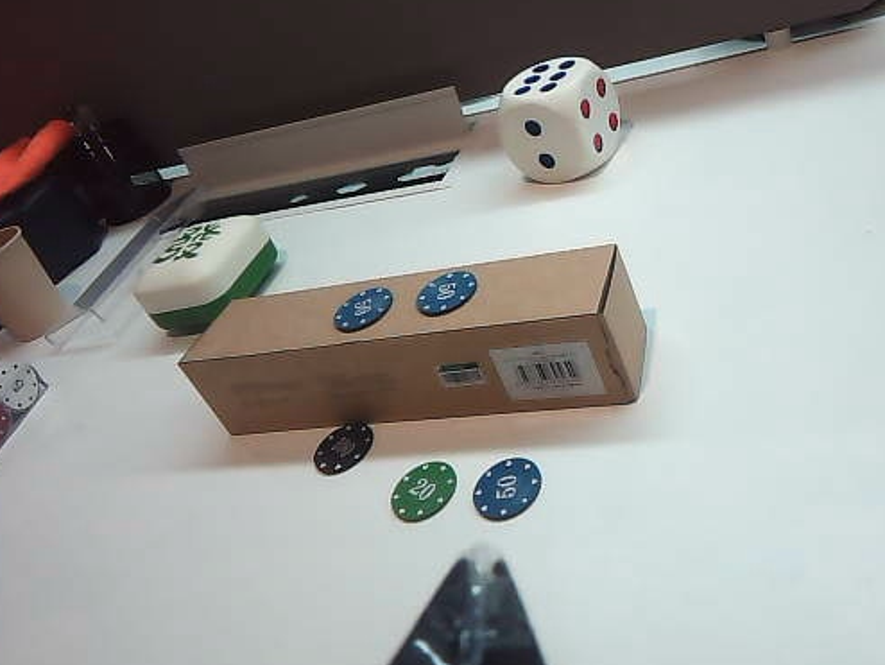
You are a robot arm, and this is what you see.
Sideways adjustment for the rectangular box @ (405, 345)?
A. 3.4 inches to the right
B. 3.4 inches to the left
B. 3.4 inches to the left

Camera-to-rectangular box @ (405, 345) range?
A. 69.8 inches
B. 134.6 inches
C. 36.2 inches
D. 18.7 inches
D. 18.7 inches

left or right of the gripper, the green chip @ (423, 492)?
A. left
B. right
A. left

Please report the distance between the fingertips and the blue chip @ (507, 486).
A. 63.4 inches
B. 38.4 inches
C. 14.1 inches
D. 23.2 inches
C. 14.1 inches

What forward distance along the gripper's axis separates the fingertips from the green chip @ (423, 492)?
A. 10.0 inches
B. 5.3 inches
A. 10.0 inches

